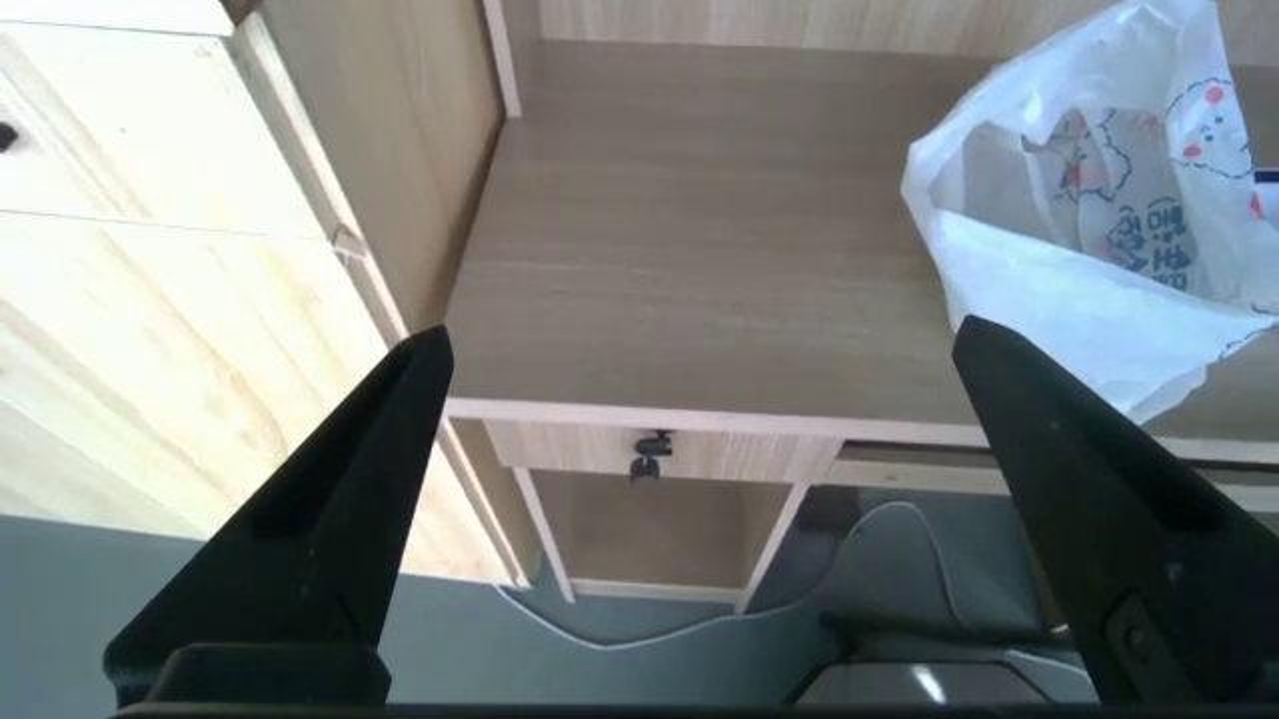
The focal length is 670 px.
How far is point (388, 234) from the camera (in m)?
0.469
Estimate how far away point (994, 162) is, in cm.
59.4
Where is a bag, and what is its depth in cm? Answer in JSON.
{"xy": [1100, 188], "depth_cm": 57.3}
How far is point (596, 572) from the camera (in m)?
1.006
